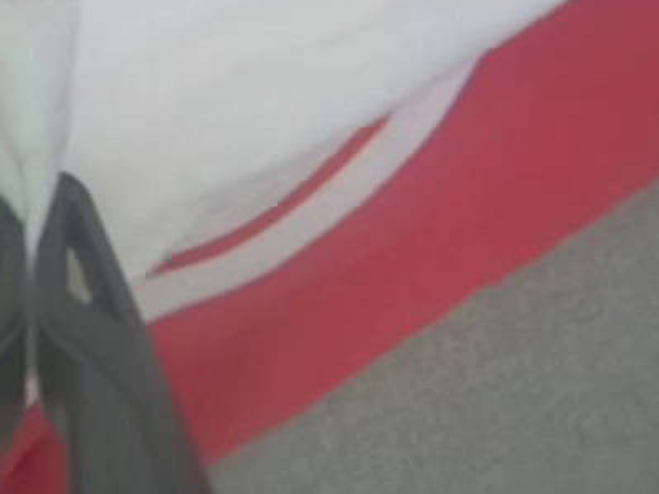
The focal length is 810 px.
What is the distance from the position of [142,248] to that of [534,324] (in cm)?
8.8

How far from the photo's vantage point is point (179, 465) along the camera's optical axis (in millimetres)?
67

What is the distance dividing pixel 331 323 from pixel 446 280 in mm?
27

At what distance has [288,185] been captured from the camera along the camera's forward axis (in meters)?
0.150

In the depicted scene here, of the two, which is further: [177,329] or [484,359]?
[484,359]

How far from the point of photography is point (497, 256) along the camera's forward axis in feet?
0.589

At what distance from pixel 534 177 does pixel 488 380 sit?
0.042 meters

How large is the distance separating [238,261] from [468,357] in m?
0.055

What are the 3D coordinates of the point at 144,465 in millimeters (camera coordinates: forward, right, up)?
(66, -15, -18)

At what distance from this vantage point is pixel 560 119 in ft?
0.601

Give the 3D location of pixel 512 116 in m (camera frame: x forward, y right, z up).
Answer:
(0.177, 0.035, 0.027)

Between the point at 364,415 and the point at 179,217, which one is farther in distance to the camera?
the point at 364,415

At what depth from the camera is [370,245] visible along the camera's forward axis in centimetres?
16.2

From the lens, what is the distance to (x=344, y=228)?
0.158 metres

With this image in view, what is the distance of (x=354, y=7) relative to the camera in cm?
15.3

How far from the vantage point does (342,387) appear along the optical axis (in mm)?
165

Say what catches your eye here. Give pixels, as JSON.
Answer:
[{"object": "white sleeve fabric", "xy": [18, 101]}]
